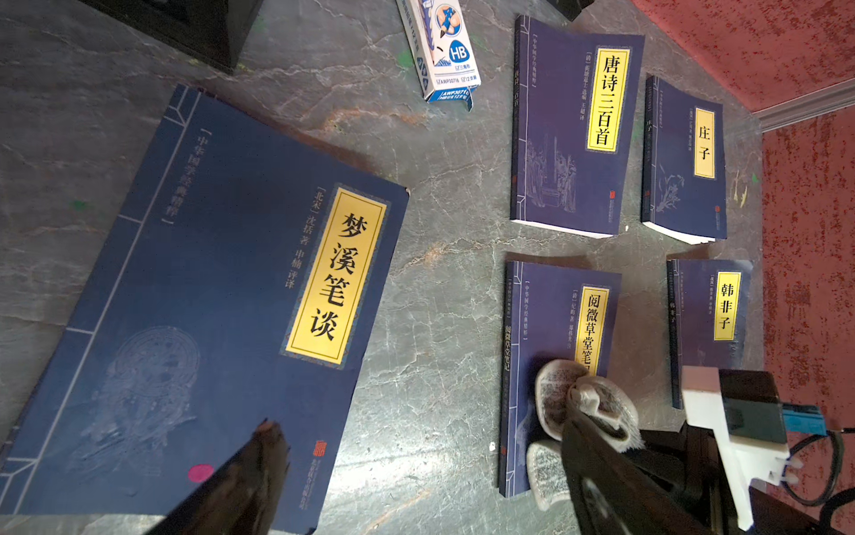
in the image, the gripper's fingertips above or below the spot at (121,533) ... above
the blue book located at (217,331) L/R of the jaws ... left
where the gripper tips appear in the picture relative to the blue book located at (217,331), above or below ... below
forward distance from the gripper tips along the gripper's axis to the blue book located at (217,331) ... 59 mm
